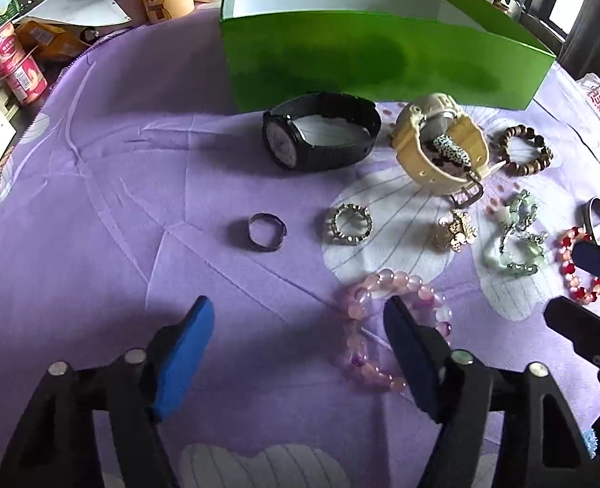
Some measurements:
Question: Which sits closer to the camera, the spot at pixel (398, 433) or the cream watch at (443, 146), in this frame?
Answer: The spot at pixel (398, 433)

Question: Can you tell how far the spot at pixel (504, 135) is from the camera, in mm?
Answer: About 177 mm

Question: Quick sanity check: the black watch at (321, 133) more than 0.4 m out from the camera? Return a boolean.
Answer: False

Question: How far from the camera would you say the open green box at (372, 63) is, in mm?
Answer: About 156 mm

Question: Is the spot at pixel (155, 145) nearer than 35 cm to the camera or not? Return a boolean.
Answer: True

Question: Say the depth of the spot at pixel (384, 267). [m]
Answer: About 0.141 m

